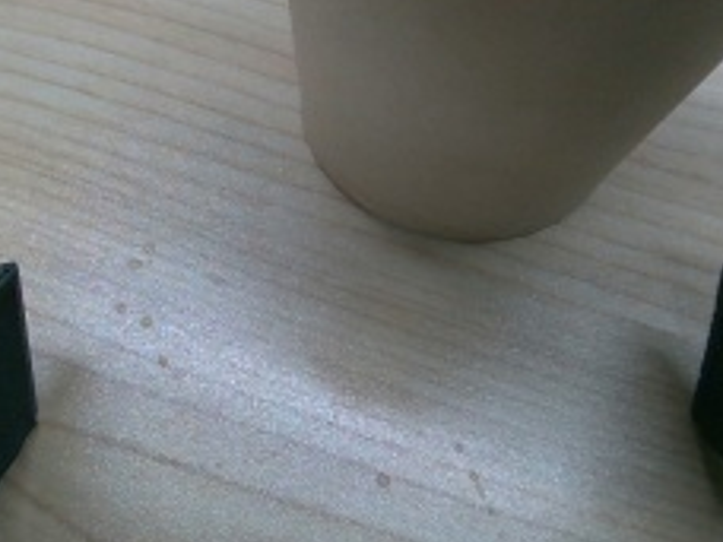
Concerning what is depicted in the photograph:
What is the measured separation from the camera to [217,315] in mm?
104

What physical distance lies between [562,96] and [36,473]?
8.3cm

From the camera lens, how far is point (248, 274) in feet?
0.352

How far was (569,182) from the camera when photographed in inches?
3.75

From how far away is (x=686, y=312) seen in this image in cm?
11.0

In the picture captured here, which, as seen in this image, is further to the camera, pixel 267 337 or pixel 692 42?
pixel 267 337

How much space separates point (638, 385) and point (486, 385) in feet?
0.073

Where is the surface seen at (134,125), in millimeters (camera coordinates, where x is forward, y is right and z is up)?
(117, -40, 26)

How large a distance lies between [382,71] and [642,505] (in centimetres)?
6.8

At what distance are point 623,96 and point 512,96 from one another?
0.46 inches

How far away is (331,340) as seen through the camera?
0.341ft

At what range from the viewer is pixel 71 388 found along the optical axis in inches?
3.85

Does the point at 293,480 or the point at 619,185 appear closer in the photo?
the point at 293,480

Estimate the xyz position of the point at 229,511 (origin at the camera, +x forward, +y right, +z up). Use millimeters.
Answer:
(93, -18, -33)

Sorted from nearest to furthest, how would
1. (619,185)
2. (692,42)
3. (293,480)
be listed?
(692,42)
(293,480)
(619,185)

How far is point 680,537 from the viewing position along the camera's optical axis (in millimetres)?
97

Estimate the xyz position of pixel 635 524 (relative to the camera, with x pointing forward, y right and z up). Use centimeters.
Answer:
(9.7, 3.7, -3.4)

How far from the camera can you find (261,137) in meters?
0.117

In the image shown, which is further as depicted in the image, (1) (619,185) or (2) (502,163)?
(1) (619,185)

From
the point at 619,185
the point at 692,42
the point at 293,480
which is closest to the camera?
the point at 692,42

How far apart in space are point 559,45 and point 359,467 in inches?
2.40

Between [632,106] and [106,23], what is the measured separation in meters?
0.096

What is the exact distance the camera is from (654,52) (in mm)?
67
